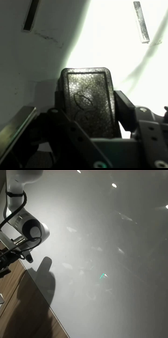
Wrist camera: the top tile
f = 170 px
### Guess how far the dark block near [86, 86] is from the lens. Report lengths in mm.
161 mm.

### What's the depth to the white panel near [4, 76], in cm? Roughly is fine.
18 cm.

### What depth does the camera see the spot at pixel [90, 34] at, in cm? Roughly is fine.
21 cm.

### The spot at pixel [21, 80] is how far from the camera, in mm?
185 mm.

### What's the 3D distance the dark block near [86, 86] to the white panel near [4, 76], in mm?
96 mm.

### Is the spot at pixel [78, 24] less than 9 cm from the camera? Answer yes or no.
No.

